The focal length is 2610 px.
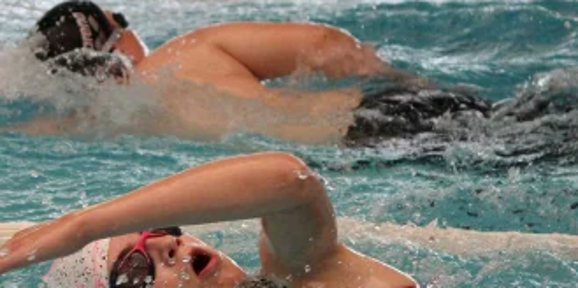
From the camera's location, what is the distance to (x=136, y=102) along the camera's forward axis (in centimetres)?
900

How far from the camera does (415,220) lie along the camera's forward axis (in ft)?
24.7

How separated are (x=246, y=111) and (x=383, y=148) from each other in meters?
0.61

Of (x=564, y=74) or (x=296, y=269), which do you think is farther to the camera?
(x=564, y=74)

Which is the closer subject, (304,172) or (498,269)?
(304,172)

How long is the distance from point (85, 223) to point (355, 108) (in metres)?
4.17

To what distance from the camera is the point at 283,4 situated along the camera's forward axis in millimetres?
13282

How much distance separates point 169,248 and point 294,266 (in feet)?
0.87

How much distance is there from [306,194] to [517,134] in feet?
11.4

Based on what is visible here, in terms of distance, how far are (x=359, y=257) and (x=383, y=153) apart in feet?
9.29

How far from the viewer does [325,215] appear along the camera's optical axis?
17.0 ft

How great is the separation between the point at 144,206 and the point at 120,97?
14.4ft

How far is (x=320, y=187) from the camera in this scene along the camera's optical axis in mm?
5040

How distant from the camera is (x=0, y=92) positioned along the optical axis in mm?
9635

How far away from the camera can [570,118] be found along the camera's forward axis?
840 centimetres

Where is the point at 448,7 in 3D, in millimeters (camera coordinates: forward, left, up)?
(12444, -761, 649)

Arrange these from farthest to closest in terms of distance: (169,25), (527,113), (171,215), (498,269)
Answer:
(169,25) > (527,113) > (498,269) > (171,215)

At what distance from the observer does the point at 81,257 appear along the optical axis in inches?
220

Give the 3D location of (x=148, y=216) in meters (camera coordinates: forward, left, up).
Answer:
(4.67, 0.25, -0.13)

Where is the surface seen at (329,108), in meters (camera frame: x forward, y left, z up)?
(8.81, -0.14, 0.12)

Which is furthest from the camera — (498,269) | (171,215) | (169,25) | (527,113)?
(169,25)

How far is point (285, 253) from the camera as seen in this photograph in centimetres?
539

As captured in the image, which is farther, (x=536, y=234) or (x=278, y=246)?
(x=536, y=234)
